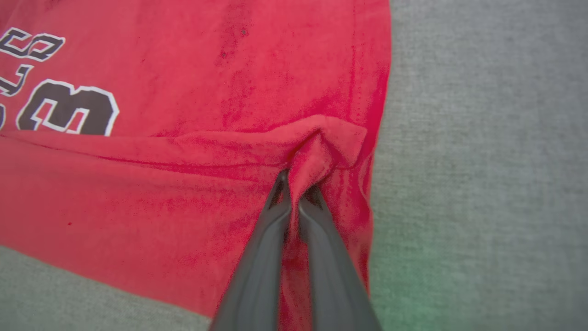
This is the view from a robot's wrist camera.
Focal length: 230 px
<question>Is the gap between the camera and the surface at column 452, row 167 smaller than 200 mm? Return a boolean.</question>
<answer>true</answer>
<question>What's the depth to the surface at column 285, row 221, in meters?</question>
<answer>About 0.075 m.</answer>
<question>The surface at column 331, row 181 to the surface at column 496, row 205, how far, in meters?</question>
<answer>Straight line: 0.064 m.</answer>
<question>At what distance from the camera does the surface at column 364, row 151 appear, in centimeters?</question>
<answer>I'd estimate 9.5 cm.</answer>
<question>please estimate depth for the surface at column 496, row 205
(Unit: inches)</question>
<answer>Approximately 3.3 in.</answer>
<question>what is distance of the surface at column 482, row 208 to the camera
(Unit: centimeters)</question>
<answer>8.5 cm.</answer>
